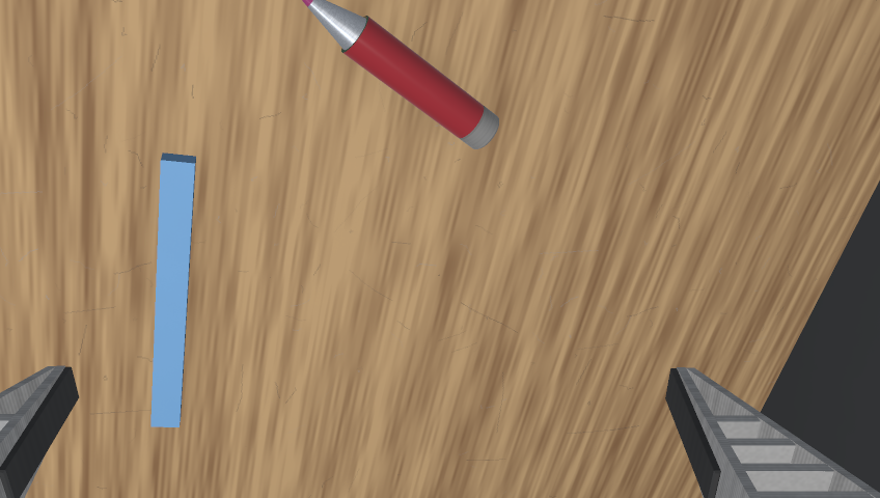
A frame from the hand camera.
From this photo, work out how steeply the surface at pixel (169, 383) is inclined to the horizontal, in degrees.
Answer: 0 degrees
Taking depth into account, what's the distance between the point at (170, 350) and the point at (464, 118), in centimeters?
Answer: 17.5 centimetres
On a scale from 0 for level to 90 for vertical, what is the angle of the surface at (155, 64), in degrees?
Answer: 0 degrees
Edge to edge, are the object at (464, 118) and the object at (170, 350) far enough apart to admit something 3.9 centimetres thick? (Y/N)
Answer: Y
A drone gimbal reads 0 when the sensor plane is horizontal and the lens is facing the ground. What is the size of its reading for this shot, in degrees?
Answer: 32 degrees
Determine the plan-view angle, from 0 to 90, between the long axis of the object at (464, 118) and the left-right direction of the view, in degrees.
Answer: 40 degrees
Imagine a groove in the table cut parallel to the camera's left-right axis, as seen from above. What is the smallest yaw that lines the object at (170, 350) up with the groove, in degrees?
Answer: 79 degrees
